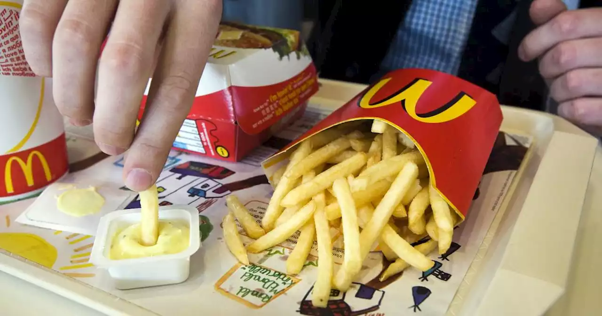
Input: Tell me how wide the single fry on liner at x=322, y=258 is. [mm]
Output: 7 mm
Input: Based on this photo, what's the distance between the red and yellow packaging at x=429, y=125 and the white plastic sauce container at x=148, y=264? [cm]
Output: 18.5 cm
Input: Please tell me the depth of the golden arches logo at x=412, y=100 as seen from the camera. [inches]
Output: 16.4 in
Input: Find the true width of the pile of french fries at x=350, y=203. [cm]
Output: 12.2 cm
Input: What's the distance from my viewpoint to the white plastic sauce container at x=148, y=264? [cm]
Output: 32.5 cm
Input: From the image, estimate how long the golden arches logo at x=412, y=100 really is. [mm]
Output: 72 mm
